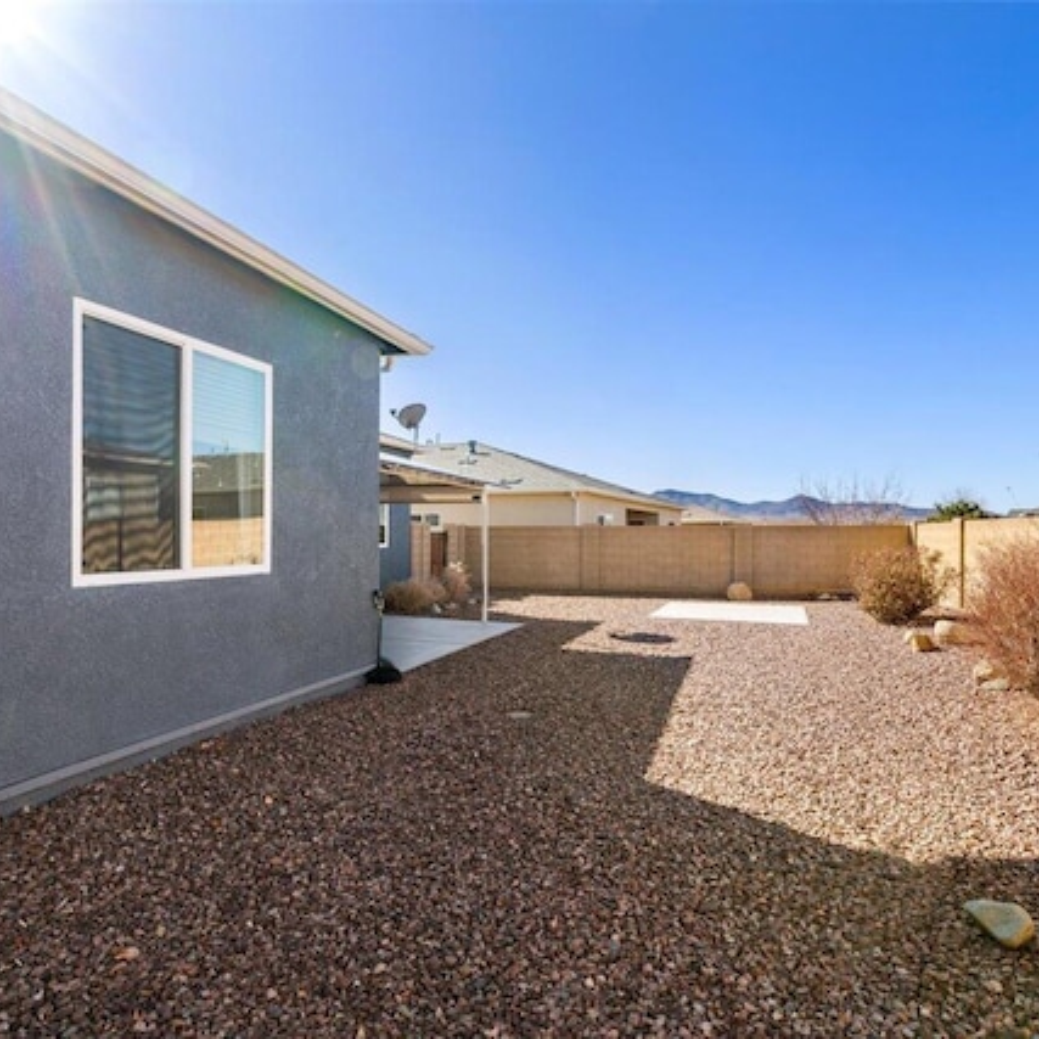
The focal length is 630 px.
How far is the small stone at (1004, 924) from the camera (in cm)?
268.6
